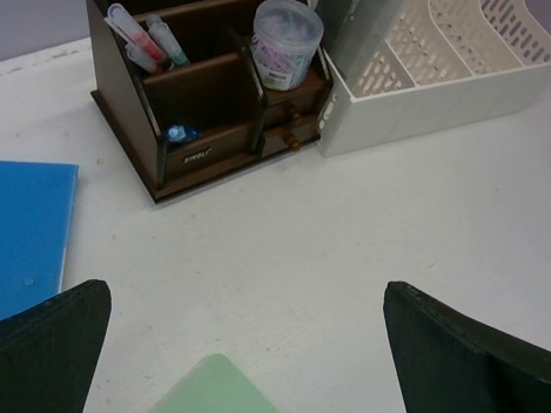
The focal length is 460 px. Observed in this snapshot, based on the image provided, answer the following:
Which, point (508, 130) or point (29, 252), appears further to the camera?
point (508, 130)

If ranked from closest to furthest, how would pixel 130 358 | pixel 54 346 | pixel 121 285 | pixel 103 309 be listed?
pixel 54 346, pixel 103 309, pixel 130 358, pixel 121 285

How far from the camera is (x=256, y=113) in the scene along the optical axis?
0.42 m

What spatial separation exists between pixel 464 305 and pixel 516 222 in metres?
0.14

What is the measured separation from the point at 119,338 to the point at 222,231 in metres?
0.14

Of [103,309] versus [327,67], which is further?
[327,67]

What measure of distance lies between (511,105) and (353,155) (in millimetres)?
244

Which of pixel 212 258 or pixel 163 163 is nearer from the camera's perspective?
pixel 163 163

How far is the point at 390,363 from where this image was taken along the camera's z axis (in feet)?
1.33

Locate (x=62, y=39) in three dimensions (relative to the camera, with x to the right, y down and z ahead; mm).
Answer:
(-232, -182, 505)

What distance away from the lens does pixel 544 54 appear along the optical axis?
0.60 m

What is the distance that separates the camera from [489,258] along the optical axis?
495mm

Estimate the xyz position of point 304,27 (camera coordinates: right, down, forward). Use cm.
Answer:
(2.5, -15.2, 40.3)

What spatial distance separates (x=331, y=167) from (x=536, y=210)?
0.840 feet

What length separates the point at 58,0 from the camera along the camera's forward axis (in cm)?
47.0

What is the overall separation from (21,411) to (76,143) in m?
0.40

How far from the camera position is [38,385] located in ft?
0.33

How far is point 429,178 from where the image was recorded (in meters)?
0.54

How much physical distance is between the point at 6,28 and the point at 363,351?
0.47 m

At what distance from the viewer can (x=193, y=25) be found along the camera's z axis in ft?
1.32

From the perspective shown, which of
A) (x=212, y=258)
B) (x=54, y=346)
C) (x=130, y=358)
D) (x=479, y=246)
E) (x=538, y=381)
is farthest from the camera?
(x=479, y=246)

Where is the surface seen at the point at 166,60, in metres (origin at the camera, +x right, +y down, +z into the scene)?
(-0.088, -0.117, 0.376)

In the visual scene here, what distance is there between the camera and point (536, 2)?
0.71 m
